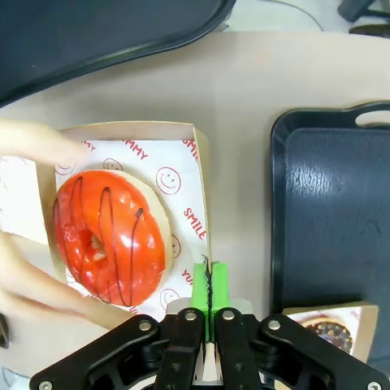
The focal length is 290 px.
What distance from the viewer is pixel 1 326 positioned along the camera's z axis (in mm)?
437

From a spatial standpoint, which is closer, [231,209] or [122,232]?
[122,232]

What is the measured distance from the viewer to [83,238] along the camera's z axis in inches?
6.52

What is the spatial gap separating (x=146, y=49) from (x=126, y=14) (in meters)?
0.035

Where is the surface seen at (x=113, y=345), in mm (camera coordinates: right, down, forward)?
(-27, 49, 86)

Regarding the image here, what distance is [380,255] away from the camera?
320 millimetres

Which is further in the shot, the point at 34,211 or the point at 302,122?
the point at 34,211

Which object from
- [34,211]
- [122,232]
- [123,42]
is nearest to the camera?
[122,232]

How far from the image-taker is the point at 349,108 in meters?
0.278

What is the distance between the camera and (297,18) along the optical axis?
1.014m

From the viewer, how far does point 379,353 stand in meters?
0.345

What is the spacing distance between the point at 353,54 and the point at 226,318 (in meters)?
0.333

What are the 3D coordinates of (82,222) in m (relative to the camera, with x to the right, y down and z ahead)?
(-0.065, 0.015, 0.160)

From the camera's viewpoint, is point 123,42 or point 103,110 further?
point 103,110

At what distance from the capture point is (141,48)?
19.2cm

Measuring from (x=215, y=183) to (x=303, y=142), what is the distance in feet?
0.368

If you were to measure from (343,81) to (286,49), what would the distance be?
76 mm

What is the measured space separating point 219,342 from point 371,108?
0.293 metres

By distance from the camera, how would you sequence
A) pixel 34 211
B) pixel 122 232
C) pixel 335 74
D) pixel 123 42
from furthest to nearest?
pixel 34 211 > pixel 335 74 > pixel 123 42 > pixel 122 232

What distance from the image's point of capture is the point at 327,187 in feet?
1.045

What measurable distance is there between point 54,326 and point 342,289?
45.9 cm

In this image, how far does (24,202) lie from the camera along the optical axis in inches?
15.50

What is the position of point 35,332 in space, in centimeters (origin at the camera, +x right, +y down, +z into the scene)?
(-30.0, 25.3, 45.2)
